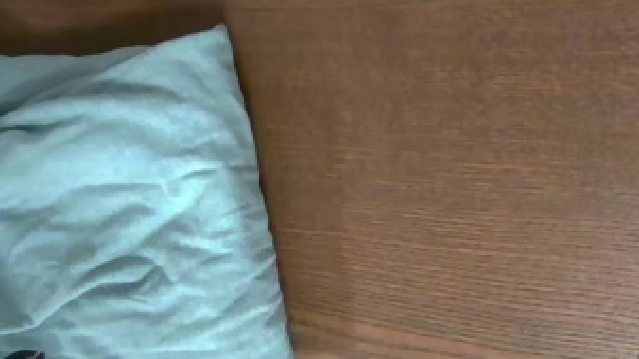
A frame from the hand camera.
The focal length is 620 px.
Operator: camera to the spot at (511, 36) distance pls
Round it.
Robot: 9 in
Operator: What's the straight distance from the spot at (108, 191) over to the spot at (362, 231)? Round it.
Robot: 4 in
Operator: How much distance separates the camera from the spot at (108, 191)? Round it.
Robot: 11 in
Operator: Tell me if the spot at (362, 231) is nearer to the camera than 5 in.
Robot: nope
Operator: Let me know the depth of the spot at (6, 342). Round it.
Robot: 12 in
Operator: For this image, determine the depth of the spot at (367, 125). Round it.
Robot: 10 in
